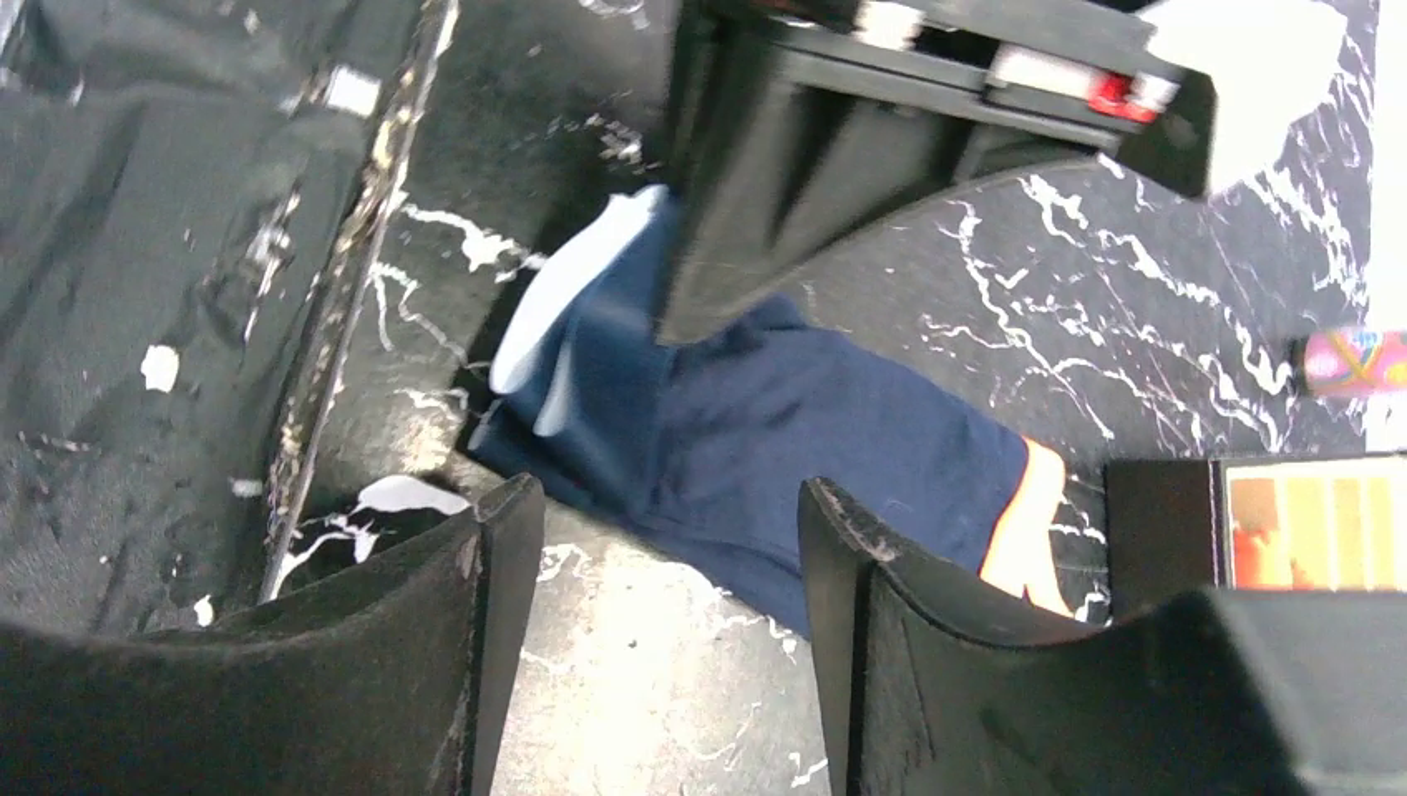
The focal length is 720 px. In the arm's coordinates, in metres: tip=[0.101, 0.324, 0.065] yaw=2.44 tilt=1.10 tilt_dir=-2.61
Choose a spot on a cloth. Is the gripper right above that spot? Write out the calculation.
Cloth: pixel (691, 438)
Spot straight below the gripper: (580, 492)
Error right in the image ≈ 0.032 m
Error up in the image ≈ 0.015 m
Image right, in the arm's axes = (cos(yaw), sin(yaw)) = (cos(2.44), sin(2.44)) = (-0.764, 0.645)
Image up, in the arm's axes = (-sin(yaw), cos(yaw)) = (-0.645, -0.764)
Move = error right · image right + error up · image up = 0.032 · (-0.764, 0.645) + 0.015 · (-0.645, -0.764) = (-0.034, 0.009) m
New position = tip + move = (0.101, 0.324) + (-0.034, 0.009) = (0.067, 0.333) m
Length of the move = √((-0.034)² + 0.009²) = 0.035 m
Lined up (within 0.02 m)? 0.035 ≥ 0.02, so no
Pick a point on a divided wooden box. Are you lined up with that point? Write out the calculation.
Divided wooden box: pixel (1238, 523)
Spot straight below the gripper: (580, 492)
Error right in the image ≈ 0.290 m
Error up in the image ≈ -0.016 m
Image right, in the arm's axes = (cos(yaw), sin(yaw)) = (cos(2.44), sin(2.44)) = (-0.764, 0.645)
Image up, in the arm's axes = (-sin(yaw), cos(yaw)) = (-0.645, -0.764)
Move = error right · image right + error up · image up = 0.290 · (-0.764, 0.645) + (-0.016) · (-0.645, -0.764) = (-0.211, 0.199) m
New position = tip + move = (0.101, 0.324) + (-0.211, 0.199) = (-0.110, 0.523) m
Length of the move = √((-0.211)² + 0.199²) = 0.290 m
Lined up (within 0.02 m)? 0.290 ≥ 0.02, so no
